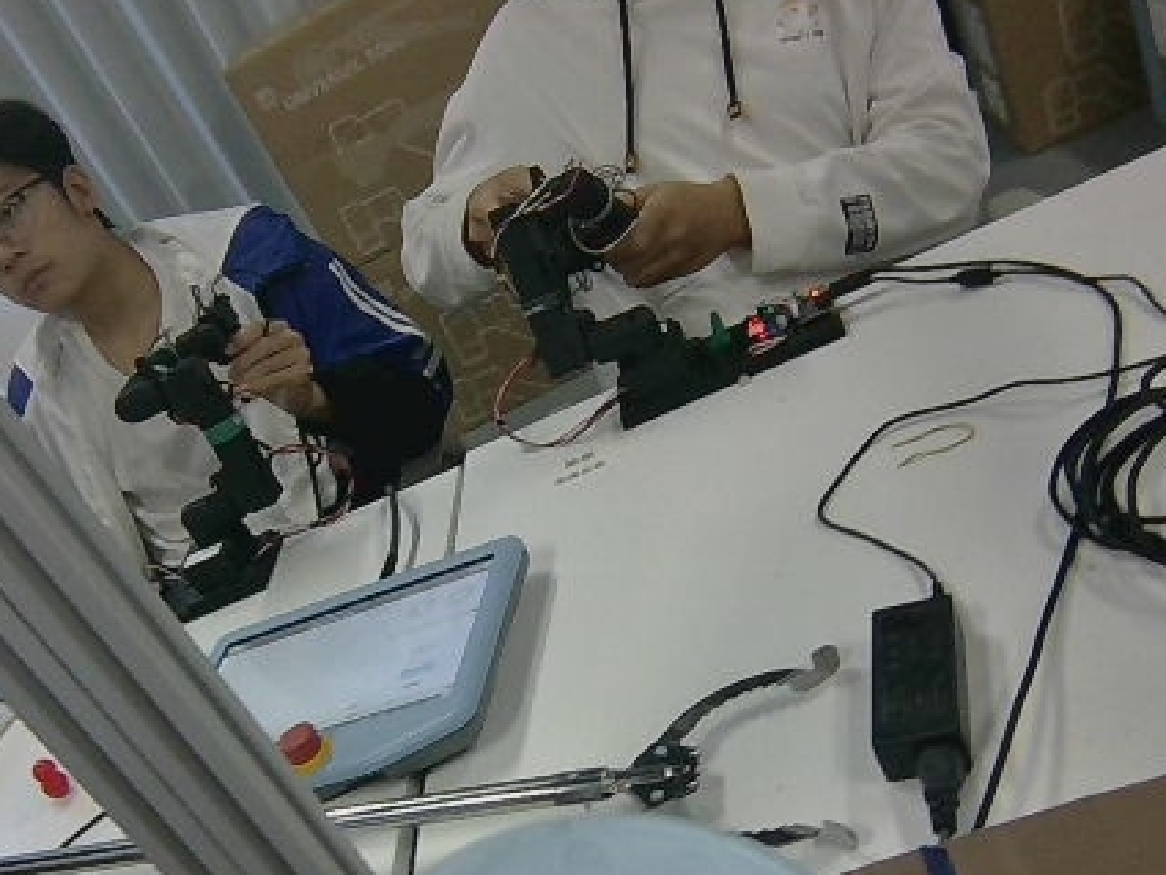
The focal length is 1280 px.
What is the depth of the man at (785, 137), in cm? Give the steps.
Actual size ≈ 59.4 cm
Edge pixels: (440, 137), (983, 137)
Size in the image = 983 - 440 = 543 px
Distance = focal length · actual size / size in the image = 1280 · 59.4 / 543 = 140.0 cm
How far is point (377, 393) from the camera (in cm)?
150.9
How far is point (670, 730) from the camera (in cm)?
74.6
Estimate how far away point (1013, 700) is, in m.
0.647
